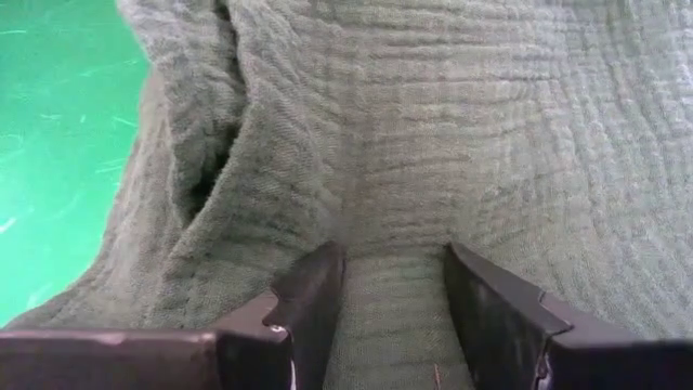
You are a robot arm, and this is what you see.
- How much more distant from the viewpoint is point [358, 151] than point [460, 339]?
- 2.1cm
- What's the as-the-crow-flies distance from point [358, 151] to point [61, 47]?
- 17.6cm
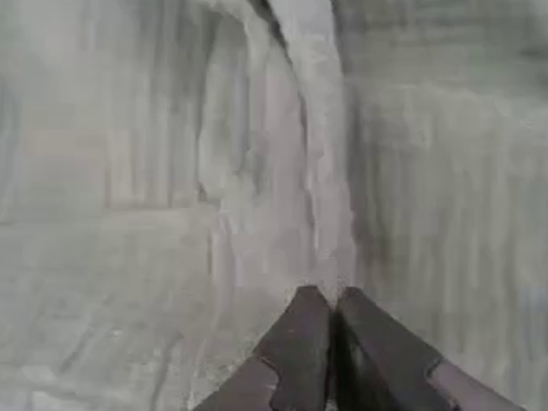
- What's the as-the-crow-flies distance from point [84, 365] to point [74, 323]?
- 1.4cm
